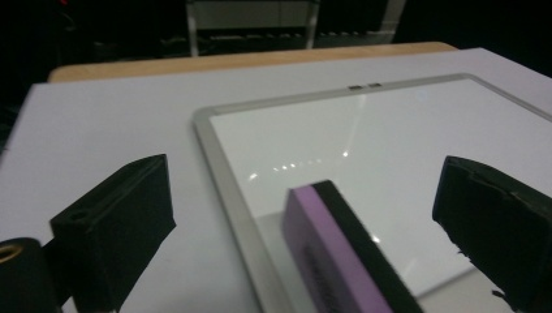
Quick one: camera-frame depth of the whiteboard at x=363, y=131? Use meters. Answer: 0.314
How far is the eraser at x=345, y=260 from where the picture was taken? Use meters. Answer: 0.138
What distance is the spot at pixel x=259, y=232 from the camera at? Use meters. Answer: 0.201
